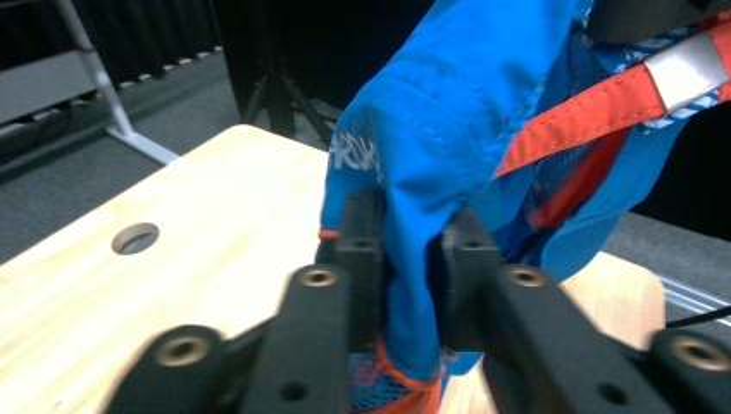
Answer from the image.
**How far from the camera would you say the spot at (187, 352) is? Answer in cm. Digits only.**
6.0

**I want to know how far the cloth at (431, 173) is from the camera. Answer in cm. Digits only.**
8.6

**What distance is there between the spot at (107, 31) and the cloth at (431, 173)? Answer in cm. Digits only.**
228.7

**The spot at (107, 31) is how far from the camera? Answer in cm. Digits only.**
179.9

